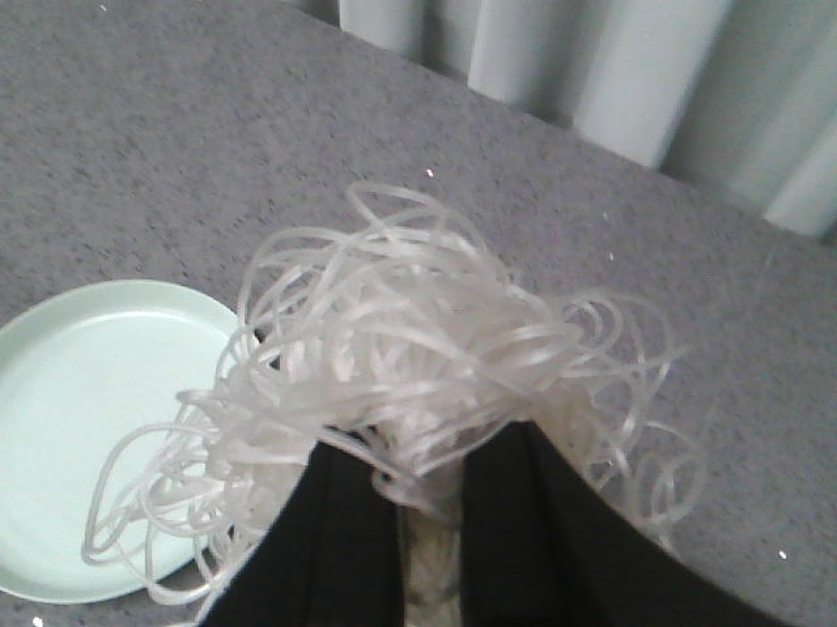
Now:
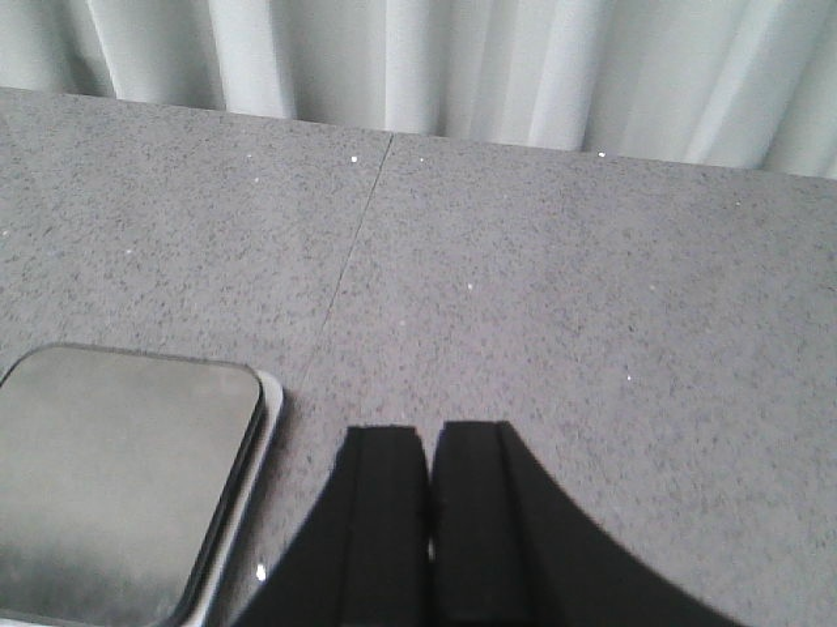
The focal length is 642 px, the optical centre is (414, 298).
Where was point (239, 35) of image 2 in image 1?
[649, 81]
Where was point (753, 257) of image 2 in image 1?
out of view
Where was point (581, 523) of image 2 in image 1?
on the gripper
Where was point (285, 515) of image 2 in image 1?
out of view
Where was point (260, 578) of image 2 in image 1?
out of view
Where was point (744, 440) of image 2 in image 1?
out of view
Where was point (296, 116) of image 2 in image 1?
[664, 173]
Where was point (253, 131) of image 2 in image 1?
[613, 183]
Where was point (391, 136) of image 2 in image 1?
[776, 237]
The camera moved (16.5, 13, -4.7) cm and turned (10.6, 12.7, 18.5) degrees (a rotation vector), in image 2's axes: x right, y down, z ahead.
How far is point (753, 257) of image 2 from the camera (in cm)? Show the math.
Match in image 1: out of view, so can't triangulate
Depth by eye ≈ 48.0 cm
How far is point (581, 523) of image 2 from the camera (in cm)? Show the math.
Match in image 1: it moves with the camera, so can't triangulate
Depth by eye ≈ 8.0 cm
